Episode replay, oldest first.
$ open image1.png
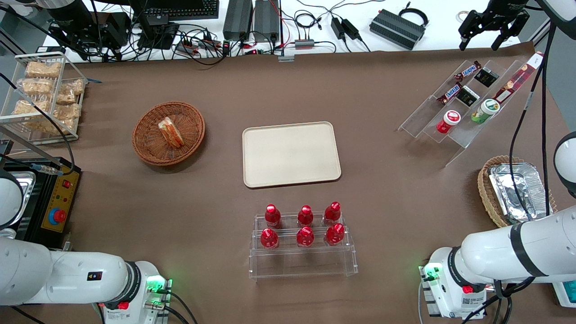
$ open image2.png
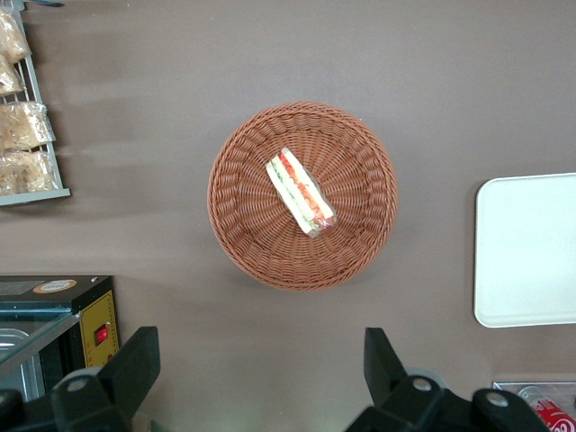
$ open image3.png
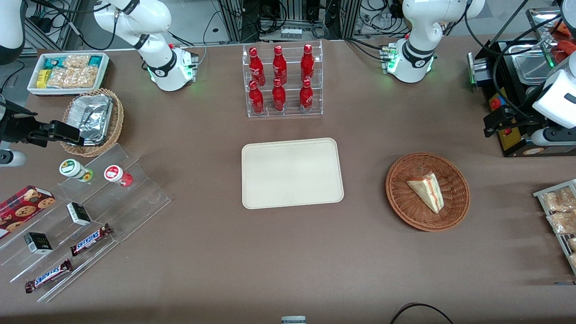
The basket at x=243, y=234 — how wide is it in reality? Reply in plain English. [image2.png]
Somewhere near 29.0 cm.
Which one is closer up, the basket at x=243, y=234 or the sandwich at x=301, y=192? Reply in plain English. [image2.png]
The sandwich is the nearer one.
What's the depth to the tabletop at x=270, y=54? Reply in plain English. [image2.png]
The depth is 55.2 cm.
